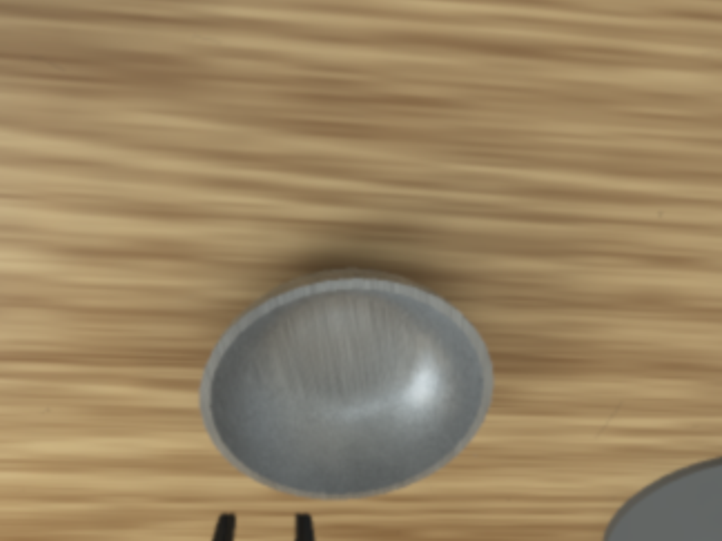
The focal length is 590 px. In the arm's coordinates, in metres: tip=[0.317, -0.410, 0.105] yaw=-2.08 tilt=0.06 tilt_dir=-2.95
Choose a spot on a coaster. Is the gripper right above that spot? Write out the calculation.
Coaster: at (709, 519)
Going straight down, the gripper lands at: (268, 372)
Error right in the image ≈ 0.193 m
Error up in the image ≈ -0.091 m
Image right, in the arm's axes = (cos(yaw), sin(yaw)) = (cos(-2.08), sin(-2.08)) = (-0.487, -0.873)
Image up, in the arm's axes = (-sin(yaw), cos(yaw)) = (0.873, -0.487)
Move = error right * image right + error up * image up = 0.193 * (-0.487, -0.873) + (-0.091) * (0.873, -0.487) = (-0.173, -0.124) m
Target = tip + move = (0.317, -0.410) + (-0.173, -0.124) = (0.144, -0.534) m
Distance to move = sqrt((-0.173)^2 + (-0.124)^2) = 0.213 m
Lined up (within 0.02 m)? 0.213 >= 0.02, so no
